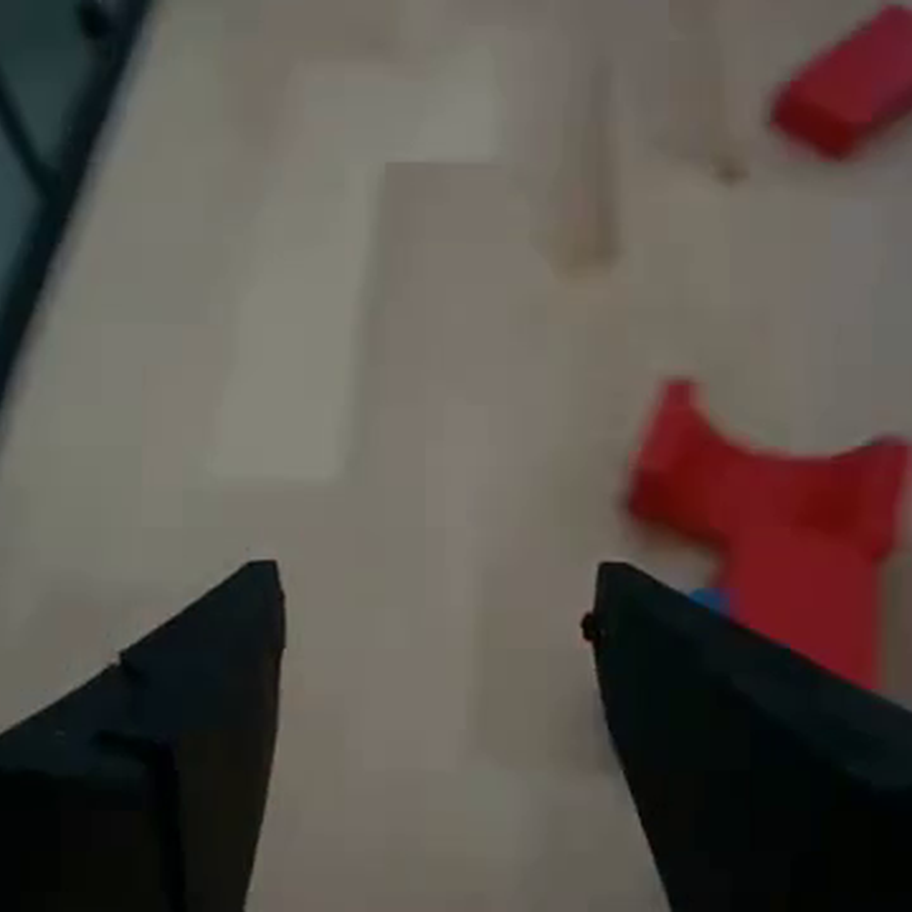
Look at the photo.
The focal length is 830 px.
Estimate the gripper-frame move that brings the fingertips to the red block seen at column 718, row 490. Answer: Right by 0.085m / down by 0.027m / forward by 0.101m.
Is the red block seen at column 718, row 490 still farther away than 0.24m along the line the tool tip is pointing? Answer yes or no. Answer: No.
